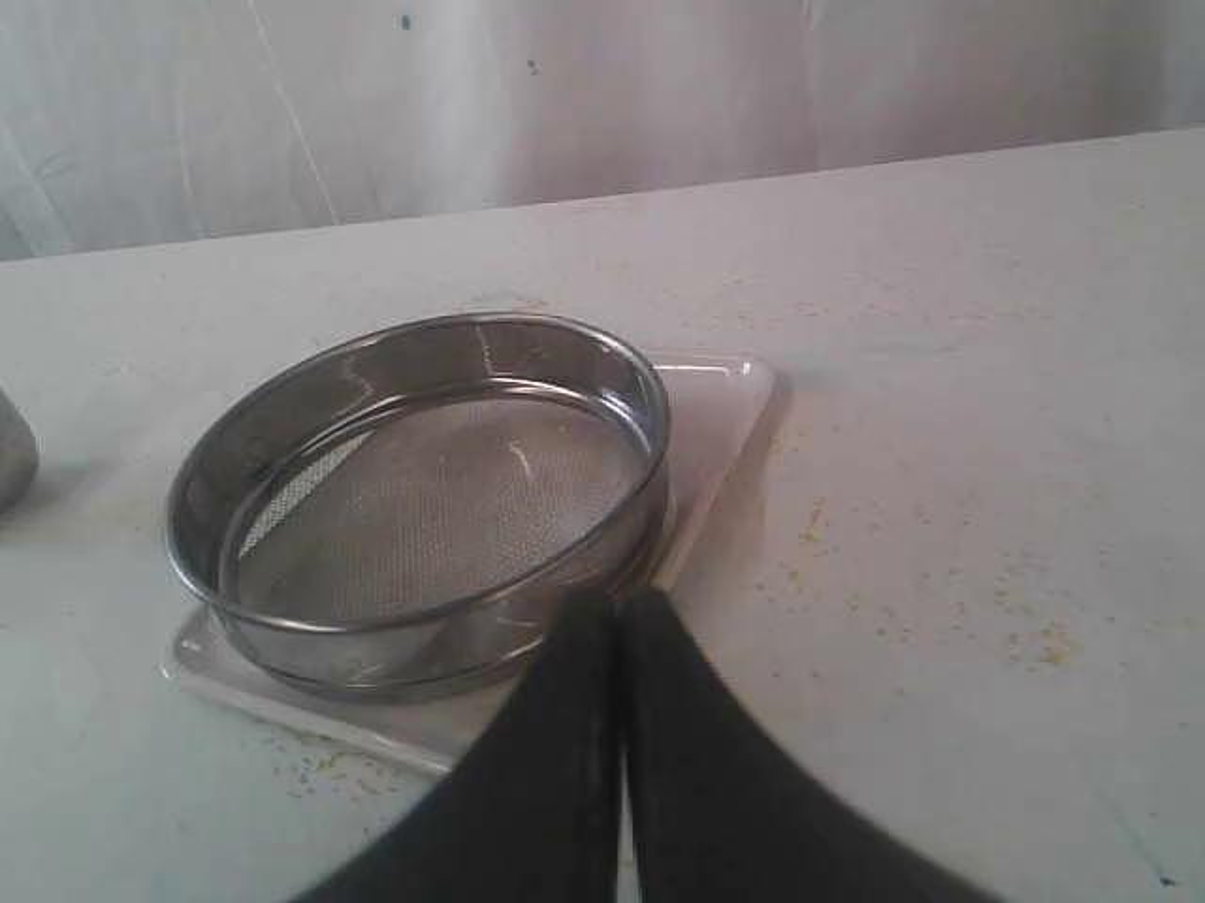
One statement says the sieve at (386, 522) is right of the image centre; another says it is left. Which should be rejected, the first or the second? the first
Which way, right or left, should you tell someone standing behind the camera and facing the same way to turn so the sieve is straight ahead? left
